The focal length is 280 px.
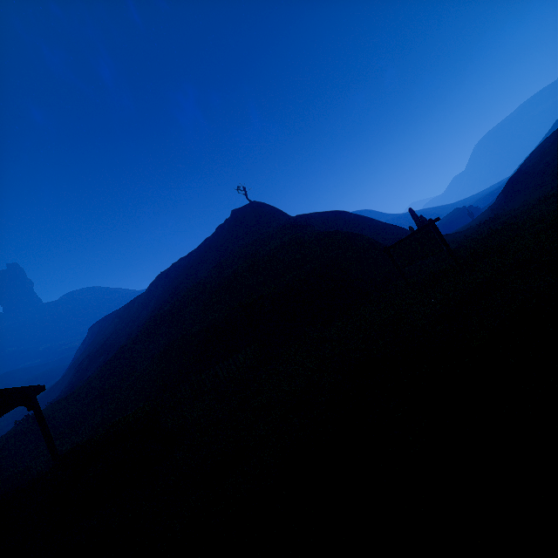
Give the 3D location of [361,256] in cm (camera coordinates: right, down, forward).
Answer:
(563, -152, 1906)

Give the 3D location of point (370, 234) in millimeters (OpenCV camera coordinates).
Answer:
(12236, -6030, 37469)

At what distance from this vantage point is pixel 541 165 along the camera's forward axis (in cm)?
3189

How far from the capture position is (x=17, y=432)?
71.1 feet

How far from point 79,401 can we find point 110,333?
105 ft

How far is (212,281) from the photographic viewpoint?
2980 centimetres

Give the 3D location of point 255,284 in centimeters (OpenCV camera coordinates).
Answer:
(-179, 42, 2081)

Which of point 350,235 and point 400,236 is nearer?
point 350,235

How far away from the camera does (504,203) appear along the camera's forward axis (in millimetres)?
35906

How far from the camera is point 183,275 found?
1644 inches

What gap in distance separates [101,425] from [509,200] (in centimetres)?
4661

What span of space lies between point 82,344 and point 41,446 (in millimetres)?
61996

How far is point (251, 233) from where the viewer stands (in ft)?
131

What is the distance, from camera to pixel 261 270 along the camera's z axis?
21.3 m

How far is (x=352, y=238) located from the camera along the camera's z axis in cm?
2056

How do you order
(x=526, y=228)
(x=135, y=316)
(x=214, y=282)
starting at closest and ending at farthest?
(x=526, y=228) < (x=214, y=282) < (x=135, y=316)

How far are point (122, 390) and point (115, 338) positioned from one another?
2910 cm

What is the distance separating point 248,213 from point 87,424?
111ft

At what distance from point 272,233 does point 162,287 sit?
2875cm

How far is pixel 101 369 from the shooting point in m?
29.7

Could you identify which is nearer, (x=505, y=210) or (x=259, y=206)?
(x=505, y=210)

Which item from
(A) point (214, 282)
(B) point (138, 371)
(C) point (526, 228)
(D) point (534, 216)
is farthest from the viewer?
(A) point (214, 282)

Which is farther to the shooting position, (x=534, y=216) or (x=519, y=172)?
(x=519, y=172)
